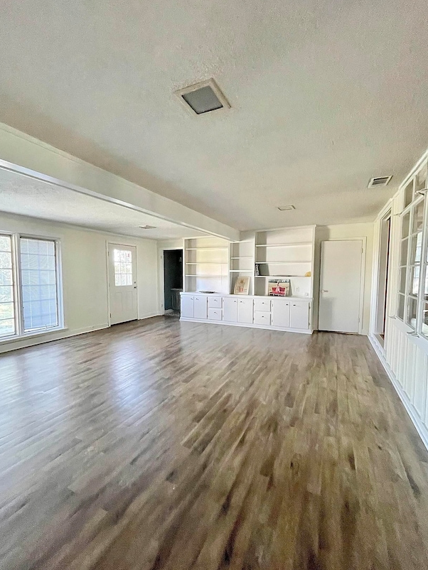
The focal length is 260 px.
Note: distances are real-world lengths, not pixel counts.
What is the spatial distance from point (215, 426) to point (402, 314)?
2.67 metres

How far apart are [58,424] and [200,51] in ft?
10.1

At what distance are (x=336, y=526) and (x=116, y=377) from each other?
2.94m

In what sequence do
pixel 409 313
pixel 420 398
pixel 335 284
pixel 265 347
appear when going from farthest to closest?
pixel 335 284
pixel 265 347
pixel 409 313
pixel 420 398

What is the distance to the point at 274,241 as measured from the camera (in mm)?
6836

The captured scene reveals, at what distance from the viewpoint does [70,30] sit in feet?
3.96

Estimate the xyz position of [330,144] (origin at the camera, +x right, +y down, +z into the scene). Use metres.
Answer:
(0.98, -1.18, 2.21)

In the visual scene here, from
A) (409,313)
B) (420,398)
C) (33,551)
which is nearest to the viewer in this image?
(33,551)

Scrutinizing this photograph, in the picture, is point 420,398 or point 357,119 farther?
point 420,398

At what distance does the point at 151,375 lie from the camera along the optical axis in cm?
364

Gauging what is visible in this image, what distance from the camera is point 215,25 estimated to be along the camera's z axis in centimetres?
118

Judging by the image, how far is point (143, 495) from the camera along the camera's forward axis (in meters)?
1.67

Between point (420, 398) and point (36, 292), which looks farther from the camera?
point (36, 292)

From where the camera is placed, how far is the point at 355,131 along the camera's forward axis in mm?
2003

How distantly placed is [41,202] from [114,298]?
3.57 metres

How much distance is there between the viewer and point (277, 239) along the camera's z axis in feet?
22.2

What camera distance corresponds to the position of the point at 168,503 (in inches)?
63.5

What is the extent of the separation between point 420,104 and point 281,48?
1.04 meters

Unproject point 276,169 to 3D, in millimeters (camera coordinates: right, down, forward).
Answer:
(667, -1215, 2768)

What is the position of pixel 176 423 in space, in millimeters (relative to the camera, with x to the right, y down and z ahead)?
(-353, 1322, 2476)

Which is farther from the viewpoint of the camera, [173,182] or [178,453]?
[173,182]

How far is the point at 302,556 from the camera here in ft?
4.23

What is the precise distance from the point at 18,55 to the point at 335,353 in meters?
5.10
